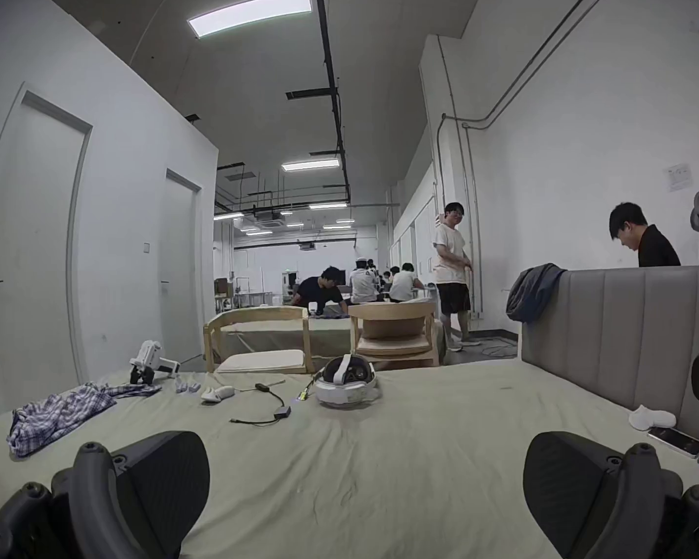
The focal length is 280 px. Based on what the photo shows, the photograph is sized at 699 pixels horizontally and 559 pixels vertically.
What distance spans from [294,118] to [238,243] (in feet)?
12.030

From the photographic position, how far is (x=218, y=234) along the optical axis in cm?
753.9

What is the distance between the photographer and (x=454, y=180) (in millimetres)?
3811

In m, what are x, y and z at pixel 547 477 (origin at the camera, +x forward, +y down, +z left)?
(0.061, 0.065, -0.065)

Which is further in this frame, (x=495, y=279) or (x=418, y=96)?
(x=418, y=96)

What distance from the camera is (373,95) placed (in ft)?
17.856

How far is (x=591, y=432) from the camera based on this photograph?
0.401m

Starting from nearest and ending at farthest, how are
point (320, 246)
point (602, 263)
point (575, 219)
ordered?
1. point (602, 263)
2. point (575, 219)
3. point (320, 246)

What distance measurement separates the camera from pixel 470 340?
3.635 m

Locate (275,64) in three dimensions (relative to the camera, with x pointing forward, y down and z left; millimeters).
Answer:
(4337, -4218, 1501)

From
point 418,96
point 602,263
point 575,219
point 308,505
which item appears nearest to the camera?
point 308,505

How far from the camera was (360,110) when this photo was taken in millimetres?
5911

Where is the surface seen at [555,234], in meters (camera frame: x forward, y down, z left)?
(2.390, -0.518, -2.142)

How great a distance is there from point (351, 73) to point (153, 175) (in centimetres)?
443.7

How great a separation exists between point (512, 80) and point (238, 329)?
4.276m

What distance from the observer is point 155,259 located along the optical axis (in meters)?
2.569

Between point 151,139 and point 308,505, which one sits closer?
point 308,505

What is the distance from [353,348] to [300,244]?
600.8cm

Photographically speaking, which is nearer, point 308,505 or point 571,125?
point 308,505

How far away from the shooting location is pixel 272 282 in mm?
7381

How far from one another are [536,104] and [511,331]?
290.3cm

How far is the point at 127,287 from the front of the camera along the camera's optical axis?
6.878ft

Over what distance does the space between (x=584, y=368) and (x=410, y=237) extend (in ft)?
20.991
